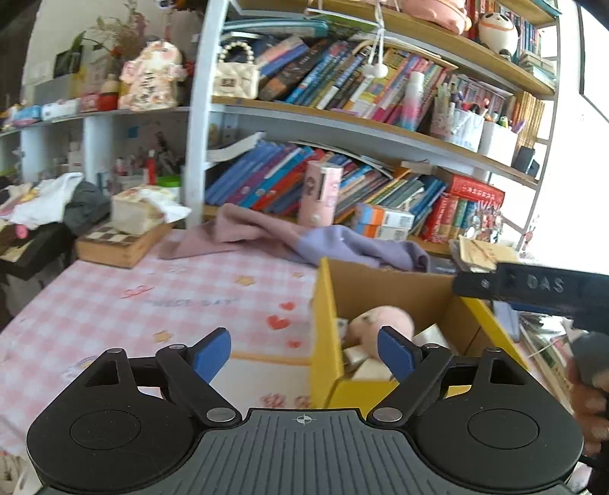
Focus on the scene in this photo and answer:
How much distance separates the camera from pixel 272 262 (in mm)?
603

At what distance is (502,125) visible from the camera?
1.746ft

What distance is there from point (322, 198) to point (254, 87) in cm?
30.5

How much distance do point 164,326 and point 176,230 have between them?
13.82 inches

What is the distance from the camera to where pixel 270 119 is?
2.614 ft

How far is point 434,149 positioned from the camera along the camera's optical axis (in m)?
0.67

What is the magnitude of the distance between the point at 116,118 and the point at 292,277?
2.691ft

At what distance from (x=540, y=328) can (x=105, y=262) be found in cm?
95.2

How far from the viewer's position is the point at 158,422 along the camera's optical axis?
52mm

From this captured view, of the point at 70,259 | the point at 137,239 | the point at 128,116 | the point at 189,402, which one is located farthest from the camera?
the point at 128,116

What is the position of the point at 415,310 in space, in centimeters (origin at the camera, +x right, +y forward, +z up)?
(18.2, 44.5, -7.8)

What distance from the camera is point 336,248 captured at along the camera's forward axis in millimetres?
600

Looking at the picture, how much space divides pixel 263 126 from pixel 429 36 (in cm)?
56.0

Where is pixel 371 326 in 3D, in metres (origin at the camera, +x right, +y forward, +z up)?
(0.084, 0.353, -0.080)

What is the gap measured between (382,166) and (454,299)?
0.43 metres

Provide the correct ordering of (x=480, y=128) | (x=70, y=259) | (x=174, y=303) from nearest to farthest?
1. (x=174, y=303)
2. (x=480, y=128)
3. (x=70, y=259)

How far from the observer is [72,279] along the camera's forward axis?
0.41m

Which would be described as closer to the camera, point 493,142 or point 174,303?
point 174,303

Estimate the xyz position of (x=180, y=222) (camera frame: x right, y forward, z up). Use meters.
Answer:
(-0.329, 0.694, 0.107)

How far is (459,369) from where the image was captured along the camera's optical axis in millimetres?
81

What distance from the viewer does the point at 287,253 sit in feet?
2.03

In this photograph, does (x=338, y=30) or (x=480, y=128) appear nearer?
(x=338, y=30)
